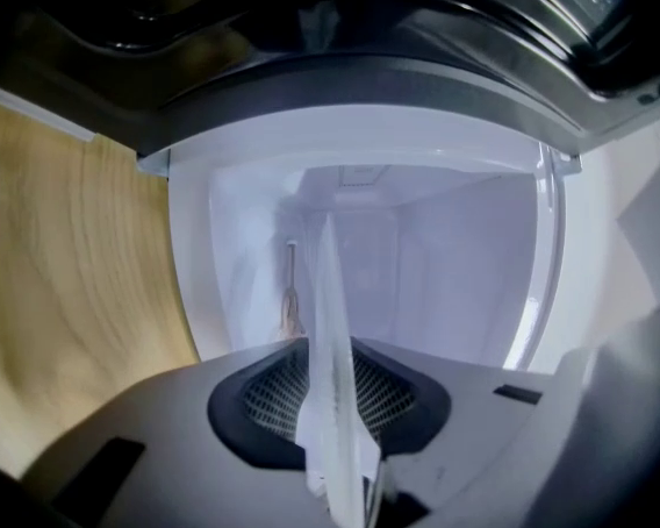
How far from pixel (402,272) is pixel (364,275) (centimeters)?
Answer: 7.1 cm
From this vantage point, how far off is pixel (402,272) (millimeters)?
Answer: 311 mm
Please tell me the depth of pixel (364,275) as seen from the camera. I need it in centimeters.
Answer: 32.9 cm
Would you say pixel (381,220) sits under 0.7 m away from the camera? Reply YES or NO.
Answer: YES
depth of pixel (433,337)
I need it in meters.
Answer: 0.227 m
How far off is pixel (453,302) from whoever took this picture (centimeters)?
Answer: 18.8 cm
